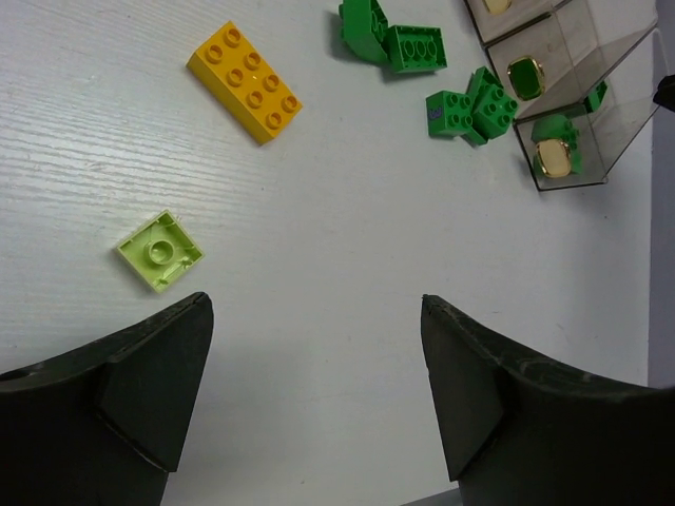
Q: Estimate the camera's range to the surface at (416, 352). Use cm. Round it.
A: About 34 centimetres from the camera.
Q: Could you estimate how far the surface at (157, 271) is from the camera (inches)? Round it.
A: Roughly 8 inches from the viewpoint.
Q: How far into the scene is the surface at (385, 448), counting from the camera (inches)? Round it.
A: Roughly 13 inches from the viewpoint.
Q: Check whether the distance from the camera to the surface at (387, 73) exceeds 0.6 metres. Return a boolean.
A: false
